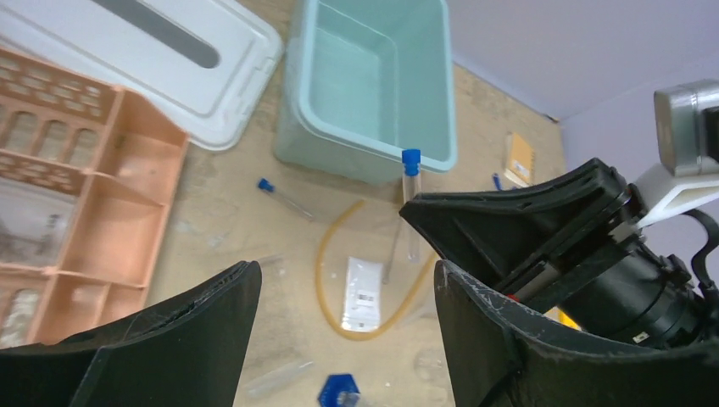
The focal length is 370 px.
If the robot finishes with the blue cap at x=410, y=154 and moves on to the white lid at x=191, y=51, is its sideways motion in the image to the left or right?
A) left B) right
A) left
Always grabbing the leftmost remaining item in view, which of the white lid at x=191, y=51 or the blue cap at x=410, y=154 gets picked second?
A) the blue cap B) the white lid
A) the blue cap
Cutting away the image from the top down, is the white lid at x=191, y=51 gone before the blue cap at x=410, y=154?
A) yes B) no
A) yes
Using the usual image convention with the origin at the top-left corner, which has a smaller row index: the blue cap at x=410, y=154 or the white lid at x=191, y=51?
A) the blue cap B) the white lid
B) the white lid
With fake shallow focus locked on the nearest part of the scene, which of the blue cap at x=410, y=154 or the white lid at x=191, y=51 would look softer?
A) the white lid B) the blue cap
A) the white lid
